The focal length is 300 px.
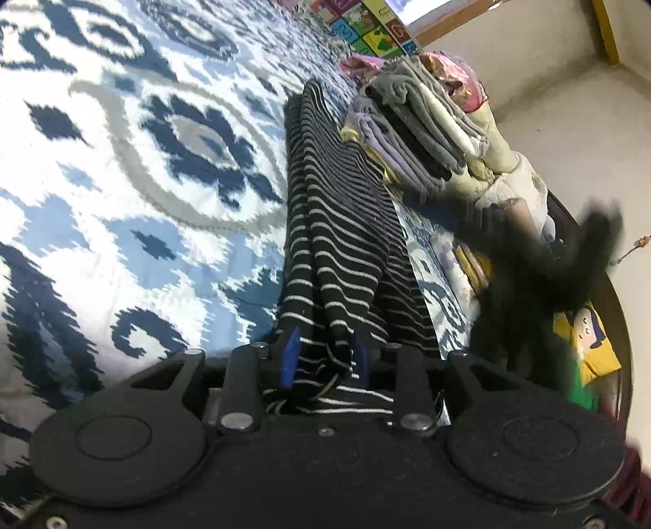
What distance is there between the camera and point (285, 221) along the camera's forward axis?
220 mm

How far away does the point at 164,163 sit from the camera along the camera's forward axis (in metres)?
0.15

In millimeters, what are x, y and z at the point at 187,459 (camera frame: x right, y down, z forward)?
(-27, 38, 45)

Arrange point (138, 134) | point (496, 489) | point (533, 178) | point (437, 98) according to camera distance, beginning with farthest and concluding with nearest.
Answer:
point (533, 178) > point (437, 98) > point (138, 134) > point (496, 489)

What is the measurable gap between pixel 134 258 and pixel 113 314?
2.8 centimetres

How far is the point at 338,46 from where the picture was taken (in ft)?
4.17

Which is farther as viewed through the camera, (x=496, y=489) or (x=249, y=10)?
(x=249, y=10)

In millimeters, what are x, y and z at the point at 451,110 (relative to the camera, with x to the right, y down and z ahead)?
(226, -275, 467)

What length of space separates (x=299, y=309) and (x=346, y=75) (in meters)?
1.15

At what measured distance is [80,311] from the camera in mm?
85

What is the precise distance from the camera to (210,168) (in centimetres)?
17.8

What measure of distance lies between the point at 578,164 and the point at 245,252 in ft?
5.89

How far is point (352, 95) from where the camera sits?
83.4 cm

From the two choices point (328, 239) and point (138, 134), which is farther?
point (328, 239)

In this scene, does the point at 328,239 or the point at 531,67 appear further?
the point at 531,67

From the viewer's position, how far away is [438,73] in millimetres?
751

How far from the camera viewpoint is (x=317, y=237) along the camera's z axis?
19.3cm

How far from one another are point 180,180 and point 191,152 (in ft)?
0.10

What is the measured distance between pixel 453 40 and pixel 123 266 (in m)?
1.97

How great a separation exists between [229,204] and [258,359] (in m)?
0.12

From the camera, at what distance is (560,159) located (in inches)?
49.21

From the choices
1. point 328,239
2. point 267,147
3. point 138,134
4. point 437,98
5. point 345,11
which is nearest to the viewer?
point 138,134

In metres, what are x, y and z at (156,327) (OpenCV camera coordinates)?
(-0.071, 0.027, 0.110)
